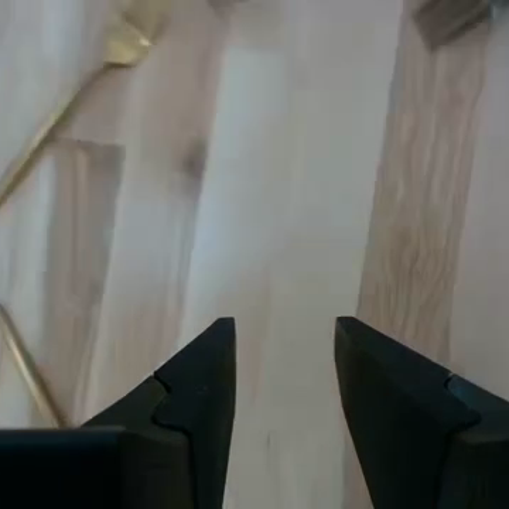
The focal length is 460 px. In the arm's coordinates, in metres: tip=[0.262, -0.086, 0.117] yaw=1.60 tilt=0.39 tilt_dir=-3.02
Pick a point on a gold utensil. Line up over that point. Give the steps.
Gold utensil: pixel (133, 30)
Spot straight below the gripper: (274, 306)
Gap right in the image ≈ -0.074 m
Gap up in the image ≈ 0.145 m
Image right, in the arm's axes = (cos(yaw), sin(yaw)) = (cos(1.60), sin(1.60)) = (-0.029, 1.000)
Image up, in the arm's axes = (-sin(yaw), cos(yaw)) = (-1.000, -0.029)
Move = gap right × image right + gap up × image up = -0.074 × (-0.029, 1.000) + 0.145 × (-1.000, -0.029) = (-0.143, -0.078) m
Goal = tip + move = (0.262, -0.086) + (-0.143, -0.078) = (0.119, -0.164) m
Length of the move = √((-0.143)² + (-0.078)²) = 0.163 m
Lined up before moving (within 0.02 m)? 0.163 ≥ 0.02, so no
